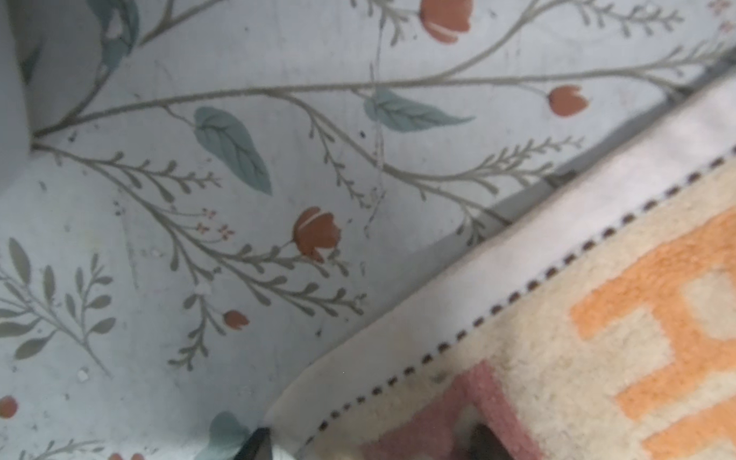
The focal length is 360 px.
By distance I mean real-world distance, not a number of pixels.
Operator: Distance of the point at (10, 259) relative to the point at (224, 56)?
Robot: 0.076 meters
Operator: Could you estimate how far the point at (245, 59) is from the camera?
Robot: The point at (245, 59) sits about 0.082 meters away.
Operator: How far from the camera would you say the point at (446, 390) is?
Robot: Maybe 0.089 meters.
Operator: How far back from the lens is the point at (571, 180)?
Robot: 0.081 meters from the camera.
